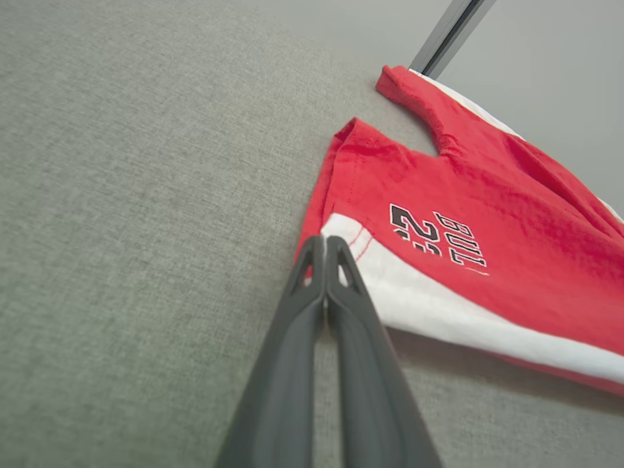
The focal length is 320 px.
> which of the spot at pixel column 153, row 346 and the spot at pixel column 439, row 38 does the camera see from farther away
the spot at pixel column 439, row 38
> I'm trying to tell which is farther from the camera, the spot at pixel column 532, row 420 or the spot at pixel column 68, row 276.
the spot at pixel column 532, row 420
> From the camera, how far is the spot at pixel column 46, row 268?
about 10.9 cm
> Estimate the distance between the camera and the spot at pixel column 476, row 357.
about 15.9 cm
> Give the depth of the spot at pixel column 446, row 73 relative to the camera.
about 64.6 cm
